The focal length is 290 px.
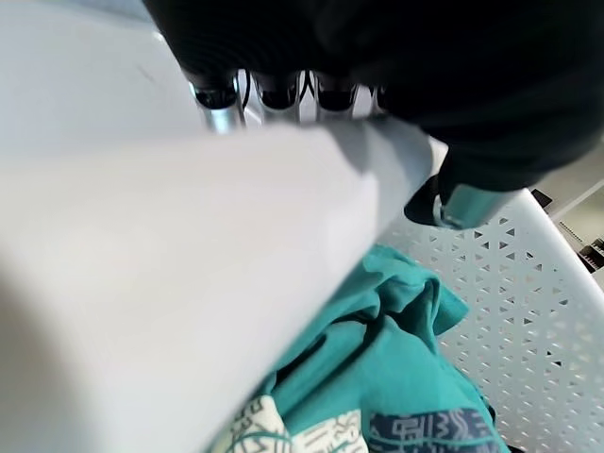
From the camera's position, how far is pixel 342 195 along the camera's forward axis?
7.5 cm

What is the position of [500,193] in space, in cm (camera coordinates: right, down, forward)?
(4.9, -1.3, 7.6)

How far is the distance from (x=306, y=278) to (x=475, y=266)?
0.19 m

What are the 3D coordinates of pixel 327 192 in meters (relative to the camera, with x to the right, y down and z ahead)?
(0.005, -0.012, 0.072)

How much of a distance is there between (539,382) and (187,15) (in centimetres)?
29.7

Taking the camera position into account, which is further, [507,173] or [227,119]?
[227,119]

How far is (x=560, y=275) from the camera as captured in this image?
0.19m

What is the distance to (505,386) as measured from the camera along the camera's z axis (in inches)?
9.46

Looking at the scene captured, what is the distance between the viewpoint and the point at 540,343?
213 mm

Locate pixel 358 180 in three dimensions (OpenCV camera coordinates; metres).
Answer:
(0.013, -0.017, 0.080)

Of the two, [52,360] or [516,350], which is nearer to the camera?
[52,360]

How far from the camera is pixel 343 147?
0.258ft

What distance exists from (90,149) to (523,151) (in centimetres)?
23.8

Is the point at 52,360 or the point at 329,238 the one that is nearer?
the point at 52,360

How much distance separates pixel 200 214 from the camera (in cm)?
5.4

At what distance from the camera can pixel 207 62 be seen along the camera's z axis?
2.66 inches

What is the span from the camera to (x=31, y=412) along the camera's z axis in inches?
1.37

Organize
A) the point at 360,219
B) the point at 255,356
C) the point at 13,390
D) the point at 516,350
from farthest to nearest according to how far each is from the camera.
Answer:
the point at 516,350, the point at 360,219, the point at 255,356, the point at 13,390

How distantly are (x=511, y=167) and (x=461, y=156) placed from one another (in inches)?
0.41

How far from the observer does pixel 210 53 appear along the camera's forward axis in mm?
64

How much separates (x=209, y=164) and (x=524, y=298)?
0.23 metres

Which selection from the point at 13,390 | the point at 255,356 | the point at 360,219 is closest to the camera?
the point at 13,390

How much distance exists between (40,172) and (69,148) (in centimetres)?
19.3
